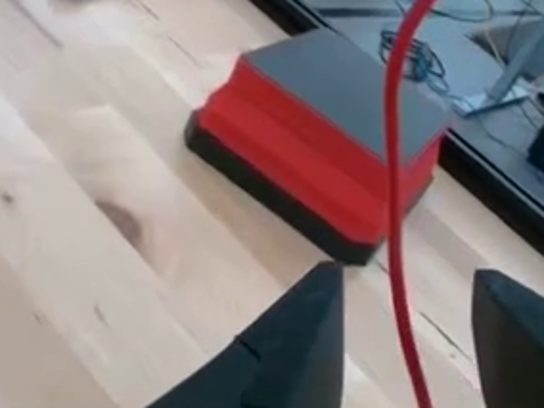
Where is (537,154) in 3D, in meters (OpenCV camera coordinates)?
(1.066, -0.199, 2.371)

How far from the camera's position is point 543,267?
0.362m

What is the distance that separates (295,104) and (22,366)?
152 mm

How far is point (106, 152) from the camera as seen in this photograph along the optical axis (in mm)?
289

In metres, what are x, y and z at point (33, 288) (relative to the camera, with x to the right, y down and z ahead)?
(-0.080, 0.028, 0.224)

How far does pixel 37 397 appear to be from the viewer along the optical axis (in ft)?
0.647

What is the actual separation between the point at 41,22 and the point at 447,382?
0.276 meters

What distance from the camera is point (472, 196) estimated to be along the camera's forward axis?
391 millimetres

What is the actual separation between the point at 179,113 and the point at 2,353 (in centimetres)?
16.3

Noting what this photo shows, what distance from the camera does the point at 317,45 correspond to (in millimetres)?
333

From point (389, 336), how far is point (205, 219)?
0.096m

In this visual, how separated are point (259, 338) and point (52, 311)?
16.2 centimetres

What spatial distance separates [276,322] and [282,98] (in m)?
0.214

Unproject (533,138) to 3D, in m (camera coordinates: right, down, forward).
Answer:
(1.130, -0.281, 2.549)

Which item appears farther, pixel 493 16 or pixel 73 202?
pixel 493 16

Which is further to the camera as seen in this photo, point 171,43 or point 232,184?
point 171,43

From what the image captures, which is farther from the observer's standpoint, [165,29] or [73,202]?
[165,29]

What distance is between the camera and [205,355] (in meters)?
0.230

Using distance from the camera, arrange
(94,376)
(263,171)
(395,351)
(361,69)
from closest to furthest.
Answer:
(94,376), (395,351), (263,171), (361,69)

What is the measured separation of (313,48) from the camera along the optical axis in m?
0.327

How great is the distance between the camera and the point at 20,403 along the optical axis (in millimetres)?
194

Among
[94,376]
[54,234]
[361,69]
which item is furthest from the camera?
[361,69]

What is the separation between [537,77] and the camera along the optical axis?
2.975m
